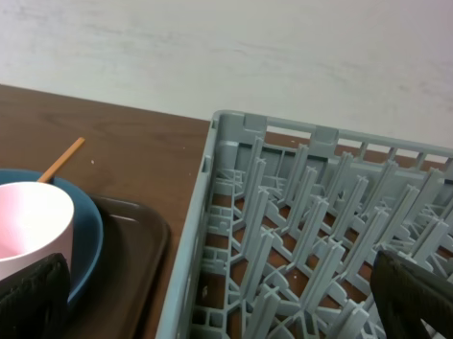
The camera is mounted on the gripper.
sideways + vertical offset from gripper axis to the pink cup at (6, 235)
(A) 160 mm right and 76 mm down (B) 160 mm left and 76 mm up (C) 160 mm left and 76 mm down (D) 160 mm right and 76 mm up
C
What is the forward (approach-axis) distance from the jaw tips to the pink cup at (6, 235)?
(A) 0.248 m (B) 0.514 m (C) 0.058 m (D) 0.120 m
D
